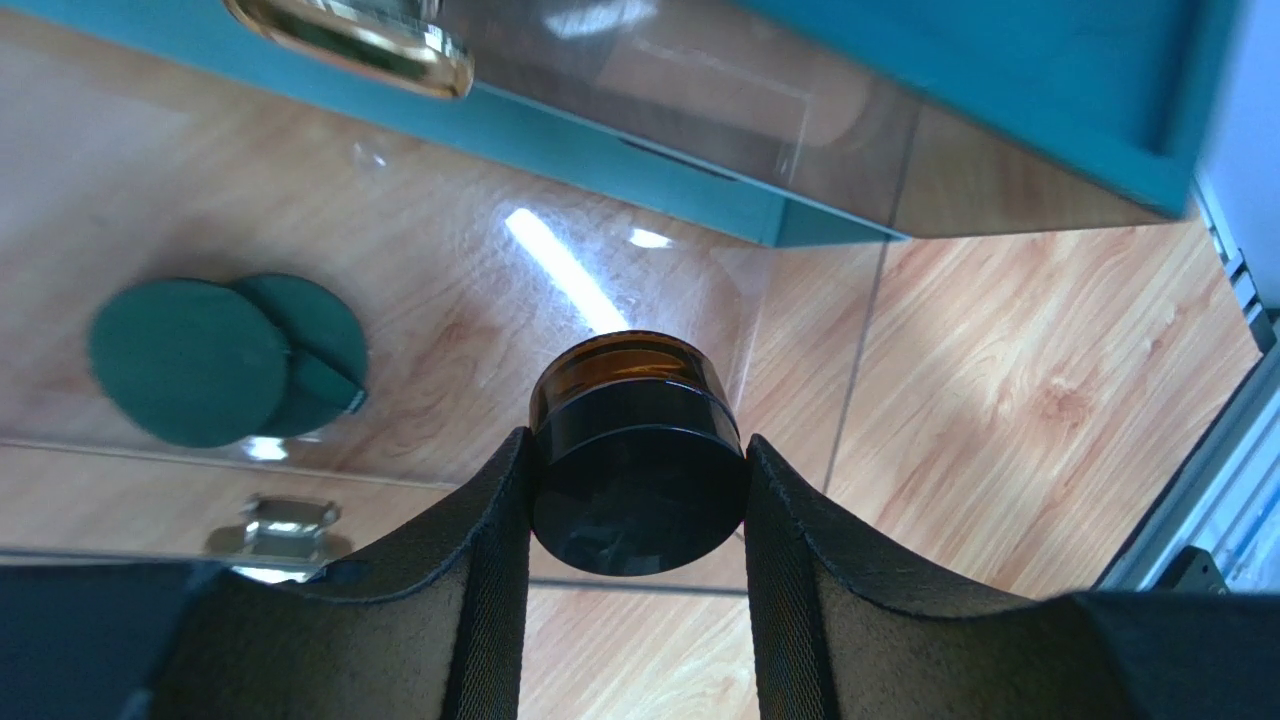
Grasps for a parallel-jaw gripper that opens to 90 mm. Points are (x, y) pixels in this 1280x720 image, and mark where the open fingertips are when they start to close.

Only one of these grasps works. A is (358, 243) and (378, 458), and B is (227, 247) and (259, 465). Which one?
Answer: B

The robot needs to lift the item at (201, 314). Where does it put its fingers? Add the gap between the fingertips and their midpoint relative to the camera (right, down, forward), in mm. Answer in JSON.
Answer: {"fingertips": [[233, 241], [250, 469]], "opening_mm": 74, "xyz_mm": [-131, -3, 208]}

